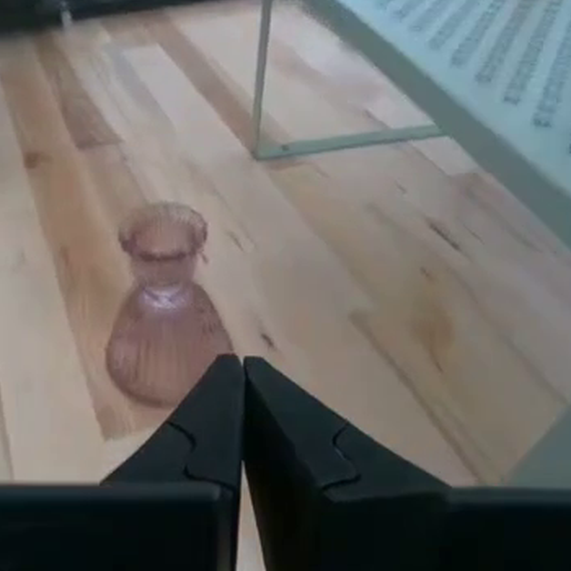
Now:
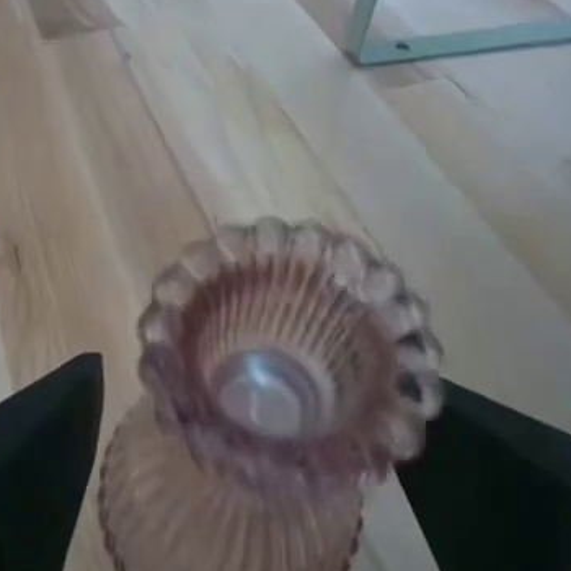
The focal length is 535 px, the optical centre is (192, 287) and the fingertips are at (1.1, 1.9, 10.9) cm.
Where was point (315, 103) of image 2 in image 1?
[231, 179]
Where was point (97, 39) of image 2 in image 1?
[107, 149]
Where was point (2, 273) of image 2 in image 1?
[59, 261]
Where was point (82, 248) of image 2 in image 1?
[101, 252]
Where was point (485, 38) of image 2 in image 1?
[334, 141]
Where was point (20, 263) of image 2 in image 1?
[67, 256]
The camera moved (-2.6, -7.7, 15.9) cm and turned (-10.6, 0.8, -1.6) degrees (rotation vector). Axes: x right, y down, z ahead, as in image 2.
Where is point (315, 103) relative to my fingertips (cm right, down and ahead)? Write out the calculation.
In image 1: (231, 179)
Lens distortion: small
With the camera's turn undone = (231, 179) rotated by (10.6, -0.8, 1.6) degrees = (230, 72)
Parallax in x = 230 − 315 = -85 px
Pixels from centre = 230 − 192 = 38 px
Depth = (focal length × move right − pixels from centre × move ahead) ÷ parallax = (535 × (-2.6) − 38 × 15.9) ÷ (-85) = (-1391 − 604.2) ÷ (-85) = -1995.2 ÷ (-85) = 23.5 cm
Right of the camera = (x − centre x) × depth ÷ focal length = (315 − 192) × 23.5 ÷ 535 = 5.4 cm
Down from the camera = (y − centre y) × depth ÷ focal length = (103 − 287) × 23.5 ÷ 535 = -8.1 cm
From the fingertips = (right, down, depth) − fingertips = (5.4, -8.1, 23.5) − (1.1, 1.9, 10.9) = (4.3, -10.0, 12.6) cm
If I closed now, would that point be between the fingertips? no
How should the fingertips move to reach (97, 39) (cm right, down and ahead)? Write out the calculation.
In image 1: (107, 149)
Lens distortion: small
With the camera's turn undone = (107, 149) rotated by (10.6, -0.8, 1.6) degrees = (99, 34)
Parallax in y = 34 − 39 = -5 px, too small to triangulate
Estimated depth ≈ 25.5 cm
Right of the camera = (x − centre x) × depth ÷ focal length = (97 − 192) × 25.5 ÷ 535 = -4.5 cm
Down from the camera = (y − centre y) × depth ÷ focal length = (39 − 287) × 25.5 ÷ 535 = -11.8 cm
From the fingertips = (right, down, depth) − fingertips = (-4.5, -11.8, 25.5) − (1.1, 1.9, 10.9) = (-5.6, -13.7, 14.6) cm
If I closed now, would that point be between the fingertips? no
